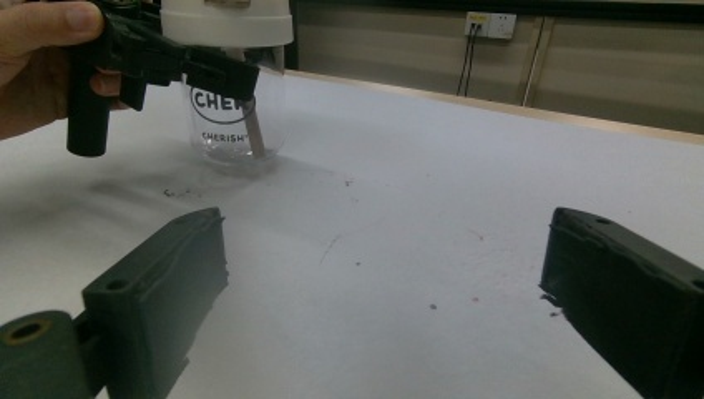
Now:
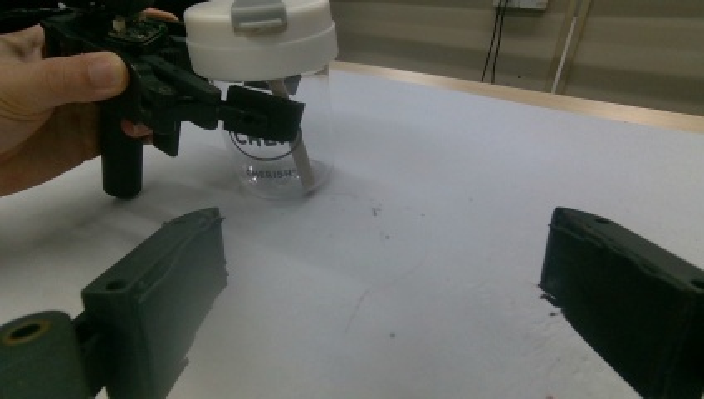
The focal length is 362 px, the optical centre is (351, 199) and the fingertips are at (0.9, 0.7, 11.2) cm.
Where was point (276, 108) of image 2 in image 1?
[234, 68]
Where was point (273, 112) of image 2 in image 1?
[231, 70]
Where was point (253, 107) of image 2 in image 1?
[214, 65]
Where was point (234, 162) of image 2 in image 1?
[193, 129]
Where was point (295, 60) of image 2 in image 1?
[255, 33]
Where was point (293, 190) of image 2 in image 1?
[244, 157]
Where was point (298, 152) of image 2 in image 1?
[250, 119]
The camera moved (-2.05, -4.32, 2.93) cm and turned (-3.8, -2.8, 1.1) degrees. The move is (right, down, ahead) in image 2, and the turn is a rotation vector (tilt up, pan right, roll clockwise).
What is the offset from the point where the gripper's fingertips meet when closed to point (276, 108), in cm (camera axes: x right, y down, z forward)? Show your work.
In image 1: (234, 68)
Lens distortion: small
Without the rotation = (234, 68) rotated by (3.8, 2.8, -1.1) degrees = (248, 44)
Disparity in y = 44 - 108 = -64 px
Pixels from centre = 44 - 199 = -155 px
Depth = (focal length × move down - pixels from centre × move ahead) / disparity = (362 × (-4.32) - (-155) × 2.93) / (-64) = (-1563.84 - (-454.15)) / (-64) = -1109.69 / (-64) = 17.3 cm
Right of the camera = (x - centre x) × depth / focal length = (276 - 351) × 17.3 / 362 = -3.6 cm
Down from the camera = (y - centre y) × depth / focal length = (108 - 199) × 17.3 / 362 = -4.3 cm
From the fingertips = (right, down, depth) - fingertips = (-3.6, -4.3, 17.3) - (0.9, 0.7, 11.2) = (-4.5, -5.0, 6.1) cm
Between the fingers? no
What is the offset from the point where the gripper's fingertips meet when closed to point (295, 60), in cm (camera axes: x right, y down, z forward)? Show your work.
In image 1: (255, 33)
Lens distortion: small
Without the rotation = (255, 33) rotated by (3.8, 2.8, -1.1) degrees = (267, 7)
Disparity in y = 7 - 60 = -53 px
Pixels from centre = 7 - 199 = -192 px
Depth = (focal length × move down - pixels from centre × move ahead) / disparity = (362 × (-4.32) - (-192) × 2.93) / (-53) = (-1563.84 - (-562.56)) / (-53) = -1001.28 / (-53) = 18.9 cm
Right of the camera = (x - centre x) × depth / focal length = (295 - 351) × 18.9 / 362 = -2.9 cm
Down from the camera = (y - centre y) × depth / focal length = (60 - 199) × 18.9 / 362 = -7.3 cm
From the fingertips = (right, down, depth) - fingertips = (-2.9, -7.3, 18.9) - (0.9, 0.7, 11.2) = (-3.8, -8.0, 7.7) cm
Between the fingers? no
